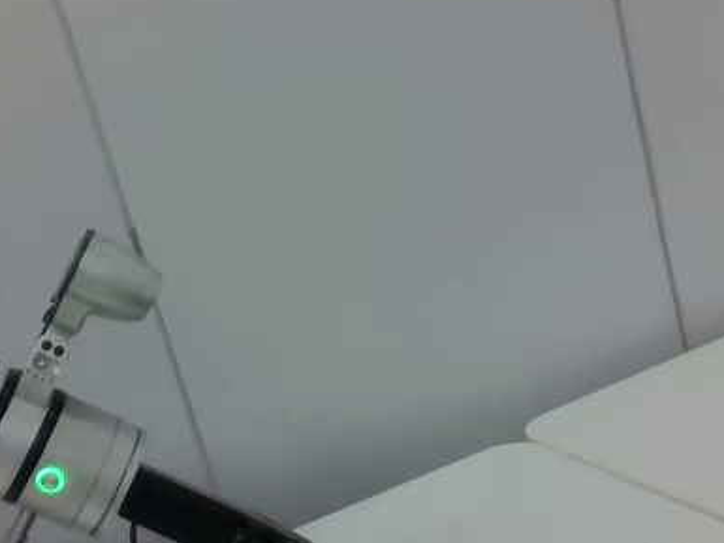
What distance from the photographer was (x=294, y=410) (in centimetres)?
82.7

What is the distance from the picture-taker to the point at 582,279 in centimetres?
89.1

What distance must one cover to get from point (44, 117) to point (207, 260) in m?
0.146

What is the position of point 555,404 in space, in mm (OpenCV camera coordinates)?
(151, 104, 898)

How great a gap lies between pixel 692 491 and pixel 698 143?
328 mm

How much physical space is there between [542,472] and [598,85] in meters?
0.298

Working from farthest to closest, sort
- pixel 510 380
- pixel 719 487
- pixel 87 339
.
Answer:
pixel 510 380 → pixel 87 339 → pixel 719 487

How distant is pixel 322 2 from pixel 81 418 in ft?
1.321

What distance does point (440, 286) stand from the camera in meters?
0.852

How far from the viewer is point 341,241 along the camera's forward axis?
81.9cm

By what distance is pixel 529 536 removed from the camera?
2.221ft

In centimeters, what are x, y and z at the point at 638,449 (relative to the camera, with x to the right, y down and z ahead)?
(17.9, 11.7, 75.3)

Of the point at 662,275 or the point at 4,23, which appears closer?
the point at 4,23

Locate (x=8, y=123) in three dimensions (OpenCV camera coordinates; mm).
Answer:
(-227, -96, 726)

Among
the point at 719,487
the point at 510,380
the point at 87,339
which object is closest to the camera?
the point at 719,487

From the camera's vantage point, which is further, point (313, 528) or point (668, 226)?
point (668, 226)

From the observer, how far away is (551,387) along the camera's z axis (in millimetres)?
897

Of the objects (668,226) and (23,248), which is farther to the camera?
(668,226)

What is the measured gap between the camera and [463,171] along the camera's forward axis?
843 mm

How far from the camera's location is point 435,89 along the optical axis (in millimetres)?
824

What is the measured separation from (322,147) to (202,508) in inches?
14.02

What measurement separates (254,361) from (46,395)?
33.6 centimetres

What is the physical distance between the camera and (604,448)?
0.768 meters
